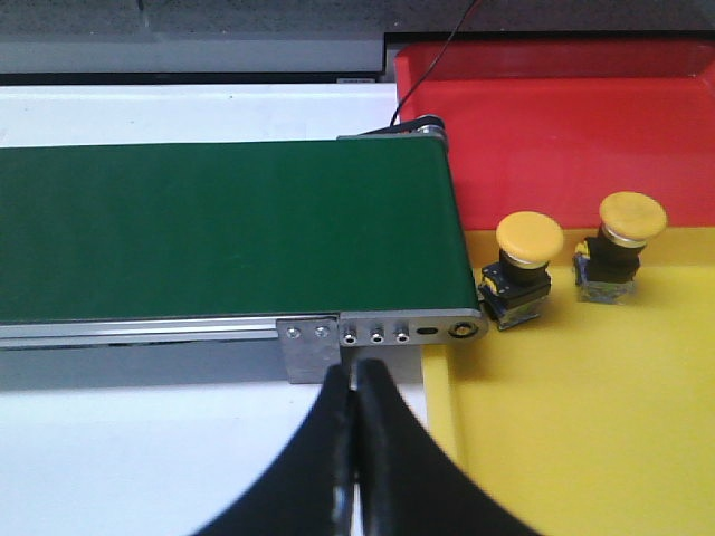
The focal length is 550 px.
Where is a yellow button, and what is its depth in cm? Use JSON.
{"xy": [530, 237], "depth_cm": 31.6}
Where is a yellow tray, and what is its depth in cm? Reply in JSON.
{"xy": [577, 412], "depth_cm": 32.6}
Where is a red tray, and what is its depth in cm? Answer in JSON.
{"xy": [560, 123], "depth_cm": 51.1}
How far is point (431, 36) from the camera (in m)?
0.524
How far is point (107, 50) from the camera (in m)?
0.543
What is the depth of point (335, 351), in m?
0.313
